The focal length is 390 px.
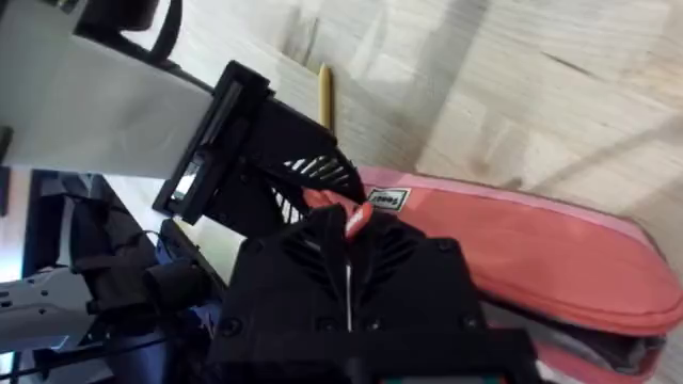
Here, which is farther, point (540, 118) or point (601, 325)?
point (540, 118)

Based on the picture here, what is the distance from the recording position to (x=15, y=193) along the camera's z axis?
1.299 m

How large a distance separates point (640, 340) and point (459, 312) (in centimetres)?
12.9

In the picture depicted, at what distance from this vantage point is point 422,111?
0.307 metres

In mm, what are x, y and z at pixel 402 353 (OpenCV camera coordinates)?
(14, 43, 100)

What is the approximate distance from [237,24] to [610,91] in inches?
14.49

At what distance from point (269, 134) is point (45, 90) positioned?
11.2 cm

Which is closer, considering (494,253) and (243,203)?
(494,253)

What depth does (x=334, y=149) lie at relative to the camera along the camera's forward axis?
0.250 metres

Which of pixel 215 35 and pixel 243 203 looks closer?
pixel 243 203

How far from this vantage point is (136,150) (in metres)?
0.195

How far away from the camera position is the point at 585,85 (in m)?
0.239

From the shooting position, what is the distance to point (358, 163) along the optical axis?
1.149ft

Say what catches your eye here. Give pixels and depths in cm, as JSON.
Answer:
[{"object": "yellow pen", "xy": [324, 95], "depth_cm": 35.7}]

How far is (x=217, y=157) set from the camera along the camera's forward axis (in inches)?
9.04

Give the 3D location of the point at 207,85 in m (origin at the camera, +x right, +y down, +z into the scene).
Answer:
(-0.080, -0.058, 0.225)

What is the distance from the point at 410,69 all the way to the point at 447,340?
0.248 metres

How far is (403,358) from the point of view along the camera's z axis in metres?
0.098
